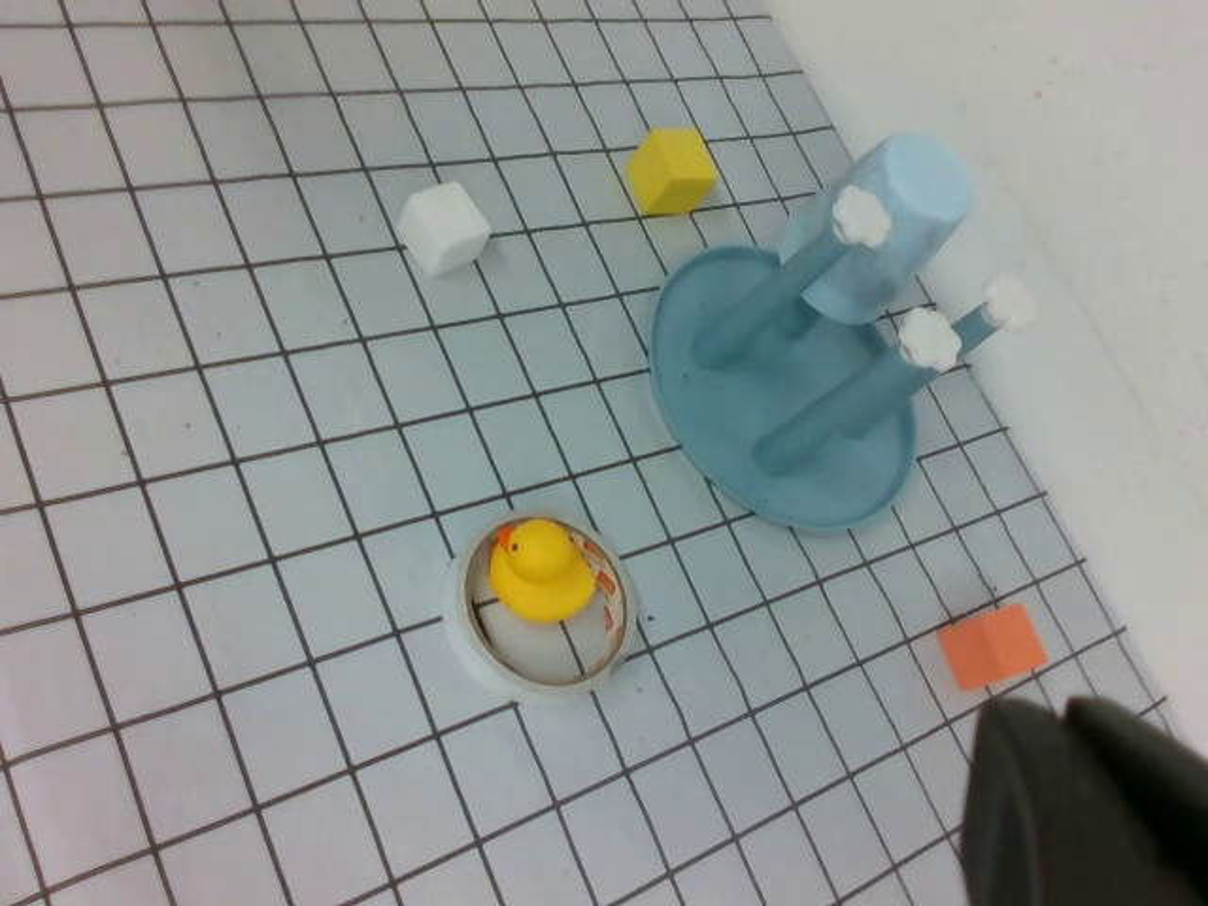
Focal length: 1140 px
The distance from the yellow duck seen at column 542, row 576 to the yellow cube seen at column 672, row 174 is 11 in.
The yellow cube seen at column 672, row 174 lies at roughly 26 in from the camera.
The length of the orange cube seen at column 991, row 646 is about 2 in.
The real width of the yellow cube seen at column 672, row 174 is roughly 2 in.
